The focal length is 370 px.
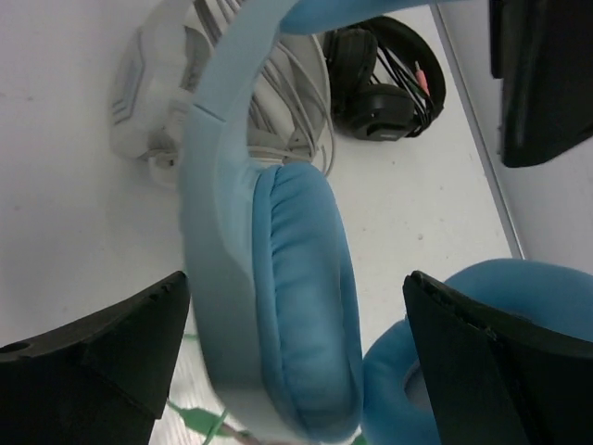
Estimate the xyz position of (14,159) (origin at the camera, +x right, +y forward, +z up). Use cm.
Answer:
(-22.4, 28.1, 5.1)

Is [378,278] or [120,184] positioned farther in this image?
[378,278]

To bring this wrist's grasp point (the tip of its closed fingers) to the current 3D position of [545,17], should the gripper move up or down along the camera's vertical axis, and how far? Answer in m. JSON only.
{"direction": "up", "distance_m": 0.073}

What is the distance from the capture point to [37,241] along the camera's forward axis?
277 mm

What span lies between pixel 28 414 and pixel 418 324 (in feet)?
0.378

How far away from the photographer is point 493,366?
82 mm

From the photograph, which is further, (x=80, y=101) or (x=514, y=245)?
(x=514, y=245)

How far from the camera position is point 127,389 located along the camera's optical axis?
0.313ft

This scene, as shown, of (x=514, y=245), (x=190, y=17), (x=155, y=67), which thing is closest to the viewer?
(x=155, y=67)

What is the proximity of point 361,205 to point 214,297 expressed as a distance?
0.321 metres

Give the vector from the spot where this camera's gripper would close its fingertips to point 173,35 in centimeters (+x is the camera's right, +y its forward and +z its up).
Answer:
(-9.3, 12.2, 16.5)

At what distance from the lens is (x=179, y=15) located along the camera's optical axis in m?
0.275

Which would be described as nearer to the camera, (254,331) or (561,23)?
(561,23)

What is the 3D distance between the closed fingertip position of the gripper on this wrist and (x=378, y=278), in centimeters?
27.6

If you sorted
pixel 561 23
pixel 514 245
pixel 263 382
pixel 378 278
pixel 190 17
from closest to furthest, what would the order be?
pixel 561 23
pixel 263 382
pixel 190 17
pixel 378 278
pixel 514 245

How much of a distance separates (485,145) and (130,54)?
512mm

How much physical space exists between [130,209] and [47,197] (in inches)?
2.39

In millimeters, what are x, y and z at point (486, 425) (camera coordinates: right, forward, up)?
(44, 86, -47)

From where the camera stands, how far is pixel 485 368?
8.6 cm

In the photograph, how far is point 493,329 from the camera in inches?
3.37

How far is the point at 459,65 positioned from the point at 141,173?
51.8 centimetres

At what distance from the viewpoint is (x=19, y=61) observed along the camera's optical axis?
29.7 cm

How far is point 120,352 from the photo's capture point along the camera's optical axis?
92 millimetres

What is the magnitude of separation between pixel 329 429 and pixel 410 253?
0.340 m

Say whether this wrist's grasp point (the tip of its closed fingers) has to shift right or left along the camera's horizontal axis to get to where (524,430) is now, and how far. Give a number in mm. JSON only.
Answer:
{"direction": "right", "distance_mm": 46}

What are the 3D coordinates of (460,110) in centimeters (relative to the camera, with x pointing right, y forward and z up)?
(23.3, 53.0, 16.7)

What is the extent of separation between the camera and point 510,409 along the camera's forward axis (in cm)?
7.6
